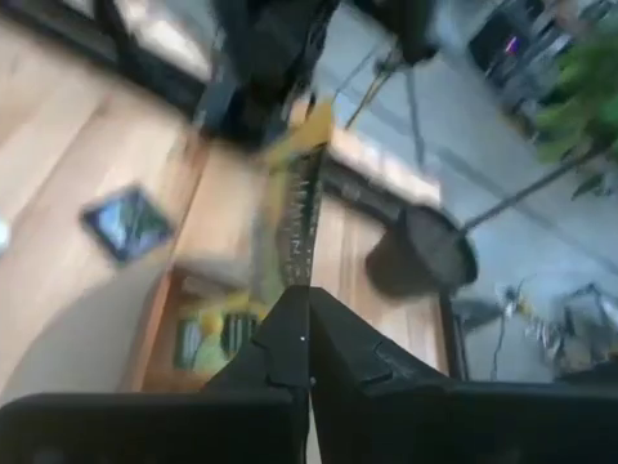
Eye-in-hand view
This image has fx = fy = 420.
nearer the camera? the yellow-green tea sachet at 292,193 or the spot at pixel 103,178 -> The yellow-green tea sachet at 292,193.
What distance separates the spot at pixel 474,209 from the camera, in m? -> 2.90 meters.
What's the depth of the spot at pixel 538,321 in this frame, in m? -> 2.59 meters.
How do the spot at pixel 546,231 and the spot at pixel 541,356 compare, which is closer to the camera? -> The spot at pixel 541,356.
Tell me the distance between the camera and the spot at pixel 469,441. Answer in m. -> 0.04 meters.
